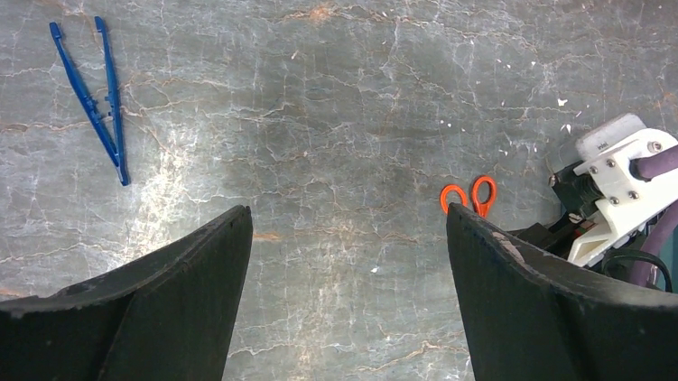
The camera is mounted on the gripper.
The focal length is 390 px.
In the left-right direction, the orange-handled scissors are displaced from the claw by 0.117 m right.
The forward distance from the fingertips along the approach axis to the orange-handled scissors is 0.105 m.
